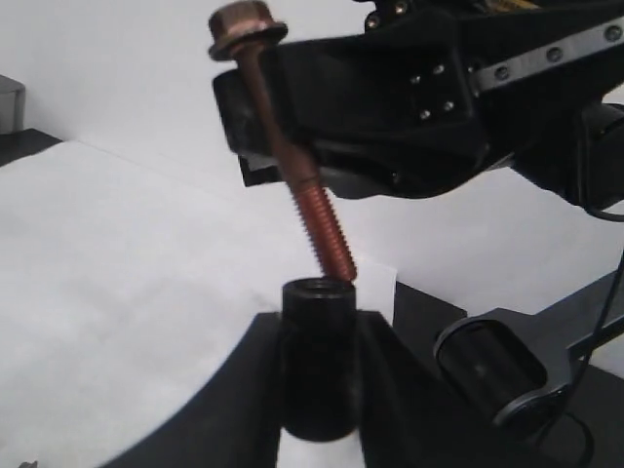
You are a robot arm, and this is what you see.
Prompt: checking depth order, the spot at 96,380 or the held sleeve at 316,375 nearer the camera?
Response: The held sleeve at 316,375.

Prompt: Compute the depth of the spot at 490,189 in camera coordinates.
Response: ~62.3 centimetres.

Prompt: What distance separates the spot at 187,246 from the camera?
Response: ~61.5 centimetres.

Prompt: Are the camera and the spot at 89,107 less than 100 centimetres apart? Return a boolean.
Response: True

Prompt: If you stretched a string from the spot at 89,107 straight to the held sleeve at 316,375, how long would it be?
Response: ~68.0 centimetres.

